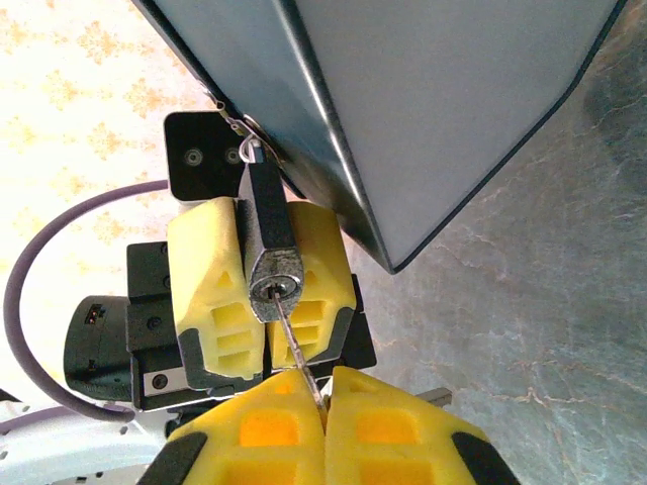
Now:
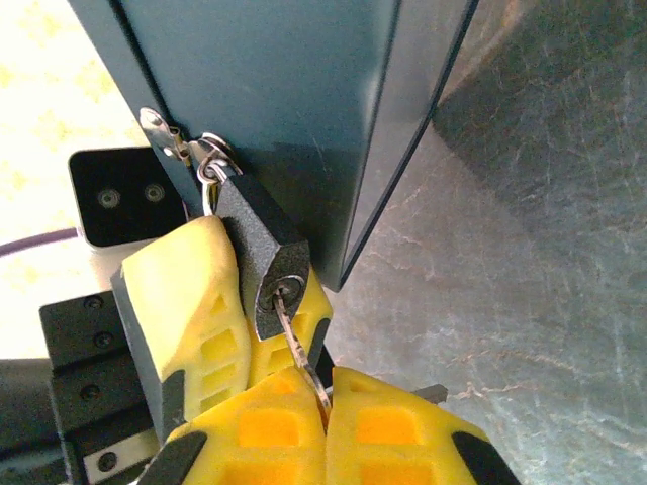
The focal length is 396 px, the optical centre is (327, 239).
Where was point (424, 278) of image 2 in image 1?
[494, 279]
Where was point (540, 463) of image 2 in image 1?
[598, 478]
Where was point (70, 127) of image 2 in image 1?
[159, 96]
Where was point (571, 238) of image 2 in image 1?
out of view
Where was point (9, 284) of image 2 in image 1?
[98, 235]
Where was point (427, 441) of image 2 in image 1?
on the gripper
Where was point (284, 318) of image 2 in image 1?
moved
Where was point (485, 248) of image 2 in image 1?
[567, 259]
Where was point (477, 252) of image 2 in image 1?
[557, 262]
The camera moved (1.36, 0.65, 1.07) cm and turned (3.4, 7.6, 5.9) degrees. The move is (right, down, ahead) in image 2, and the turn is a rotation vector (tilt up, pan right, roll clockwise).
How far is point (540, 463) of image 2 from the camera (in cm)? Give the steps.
In image 1: (598, 478)
Lens distortion: small
With the camera's turn undone = (598, 478) rotated by (-3.4, -7.6, -5.9) degrees = (557, 464)
Shift in x = 557 - 540 = 17 px
Pixels from centre = 557 - 327 = 230 px
Depth = (focal length × move right - pixels from centre × move ahead) / shift = (396 × 1.36 - 230 × 1.07) / 17 = (538.56 - 246.1) / 17 = 292.46 / 17 = 17.2 cm
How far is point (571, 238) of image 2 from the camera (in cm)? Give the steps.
In image 1: out of view, so can't triangulate
Depth by eye ≈ 14.5 cm
